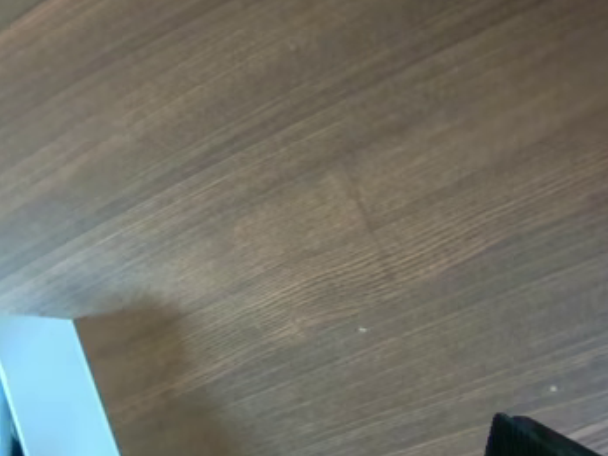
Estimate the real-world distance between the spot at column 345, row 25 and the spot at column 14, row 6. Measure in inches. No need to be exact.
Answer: Around 12 in, point to point.
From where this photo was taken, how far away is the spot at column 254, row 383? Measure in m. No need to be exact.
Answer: Estimated at 0.40 m.
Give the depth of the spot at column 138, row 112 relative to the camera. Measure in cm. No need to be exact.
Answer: Close to 46 cm.
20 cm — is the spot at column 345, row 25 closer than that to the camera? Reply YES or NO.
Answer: NO.
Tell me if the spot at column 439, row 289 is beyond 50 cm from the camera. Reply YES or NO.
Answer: NO.
